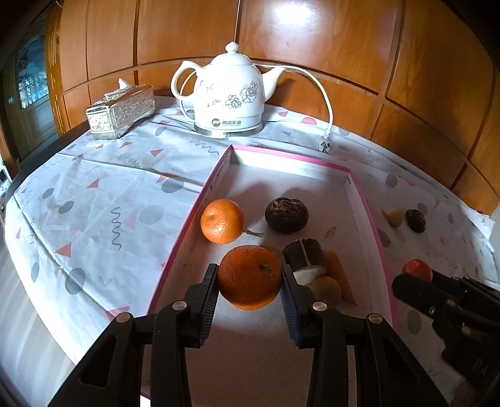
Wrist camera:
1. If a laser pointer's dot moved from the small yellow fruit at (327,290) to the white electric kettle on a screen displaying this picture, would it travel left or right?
Left
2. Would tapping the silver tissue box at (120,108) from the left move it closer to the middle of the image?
Yes
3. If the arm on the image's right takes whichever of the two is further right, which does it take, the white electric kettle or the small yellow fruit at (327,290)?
The small yellow fruit
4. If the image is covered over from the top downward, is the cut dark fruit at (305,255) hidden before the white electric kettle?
No
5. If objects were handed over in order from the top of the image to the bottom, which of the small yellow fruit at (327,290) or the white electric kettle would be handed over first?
The white electric kettle
